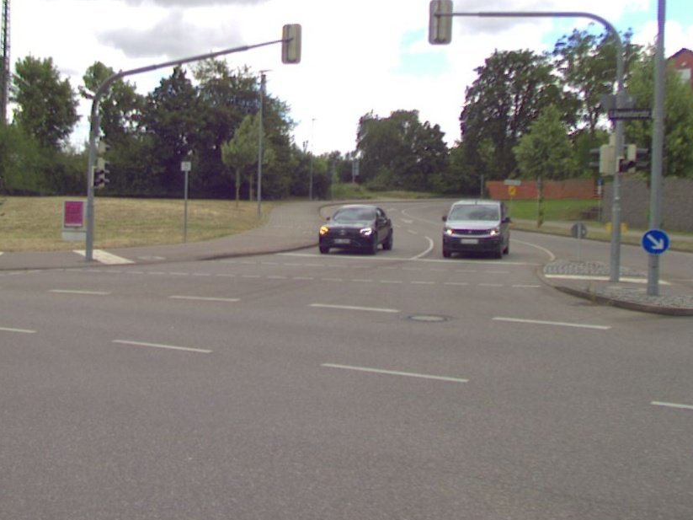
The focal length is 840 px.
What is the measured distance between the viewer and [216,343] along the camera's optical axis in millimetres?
10214

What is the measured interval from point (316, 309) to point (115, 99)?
56324 millimetres

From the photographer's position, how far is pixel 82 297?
52.5ft

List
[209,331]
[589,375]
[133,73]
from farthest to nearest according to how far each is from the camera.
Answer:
[133,73] → [209,331] → [589,375]

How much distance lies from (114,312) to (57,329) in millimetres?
2074

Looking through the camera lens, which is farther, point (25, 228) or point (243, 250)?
point (25, 228)

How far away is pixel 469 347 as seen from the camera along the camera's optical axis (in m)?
9.98

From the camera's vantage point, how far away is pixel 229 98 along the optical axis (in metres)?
75.0

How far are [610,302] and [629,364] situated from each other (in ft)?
18.2

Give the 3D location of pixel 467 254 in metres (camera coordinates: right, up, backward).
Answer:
(3.58, 0.20, -26.92)

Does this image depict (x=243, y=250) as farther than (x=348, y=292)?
Yes

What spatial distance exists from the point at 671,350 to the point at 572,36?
73.1 metres

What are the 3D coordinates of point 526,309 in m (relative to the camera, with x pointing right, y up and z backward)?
(2.69, -0.72, -13.75)

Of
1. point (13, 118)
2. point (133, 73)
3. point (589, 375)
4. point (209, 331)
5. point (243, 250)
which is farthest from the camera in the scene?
point (13, 118)

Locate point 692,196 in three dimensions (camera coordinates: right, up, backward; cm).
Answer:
(1761, 329, -4788)

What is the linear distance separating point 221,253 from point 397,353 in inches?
744

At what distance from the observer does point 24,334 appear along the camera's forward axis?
11.0 metres

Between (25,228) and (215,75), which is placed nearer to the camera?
(25,228)

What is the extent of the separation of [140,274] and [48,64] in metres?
45.3

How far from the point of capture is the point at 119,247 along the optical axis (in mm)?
28580

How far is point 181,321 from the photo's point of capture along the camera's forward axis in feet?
39.9

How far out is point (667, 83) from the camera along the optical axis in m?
38.1

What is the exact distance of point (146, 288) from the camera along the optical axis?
17756 millimetres
